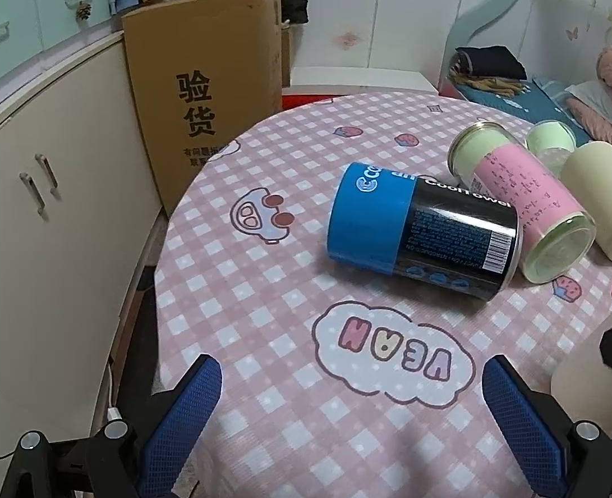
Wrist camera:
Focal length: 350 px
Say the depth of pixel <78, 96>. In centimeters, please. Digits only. 66.6
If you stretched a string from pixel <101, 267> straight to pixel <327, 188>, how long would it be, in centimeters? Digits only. 82.9
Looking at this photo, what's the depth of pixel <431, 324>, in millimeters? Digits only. 200
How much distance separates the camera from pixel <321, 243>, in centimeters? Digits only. 25.1
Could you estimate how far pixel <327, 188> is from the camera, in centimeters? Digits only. 29.7
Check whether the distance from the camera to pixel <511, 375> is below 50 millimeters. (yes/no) No.
